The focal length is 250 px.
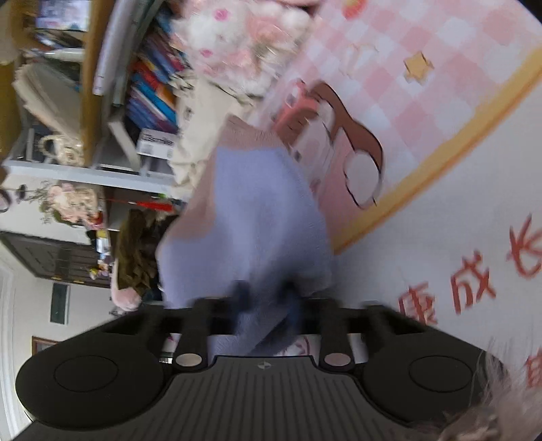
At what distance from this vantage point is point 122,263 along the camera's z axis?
812mm

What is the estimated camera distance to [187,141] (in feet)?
1.601

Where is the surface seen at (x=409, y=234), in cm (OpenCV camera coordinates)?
(9.1, 0.5, 13.8)

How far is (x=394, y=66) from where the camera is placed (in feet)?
0.489

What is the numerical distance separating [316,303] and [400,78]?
17.1cm

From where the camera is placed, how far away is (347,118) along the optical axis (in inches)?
7.79

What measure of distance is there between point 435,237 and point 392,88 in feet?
0.379

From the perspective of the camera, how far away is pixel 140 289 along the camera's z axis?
80.7 cm

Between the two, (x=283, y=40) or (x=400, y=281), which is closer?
(x=400, y=281)

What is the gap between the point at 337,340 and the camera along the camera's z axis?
6.6cm

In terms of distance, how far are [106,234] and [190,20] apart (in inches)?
37.93

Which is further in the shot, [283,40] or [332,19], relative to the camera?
[283,40]

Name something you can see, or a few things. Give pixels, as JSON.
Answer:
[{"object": "pink checked mat", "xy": [457, 68]}, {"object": "garment", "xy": [251, 217]}]

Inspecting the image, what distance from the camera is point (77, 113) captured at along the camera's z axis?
15.53 inches

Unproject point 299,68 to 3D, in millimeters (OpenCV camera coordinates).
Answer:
(47, -204, 278)

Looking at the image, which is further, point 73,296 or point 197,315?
point 73,296

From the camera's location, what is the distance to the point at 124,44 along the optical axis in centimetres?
30.1

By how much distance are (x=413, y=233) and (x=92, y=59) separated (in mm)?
525
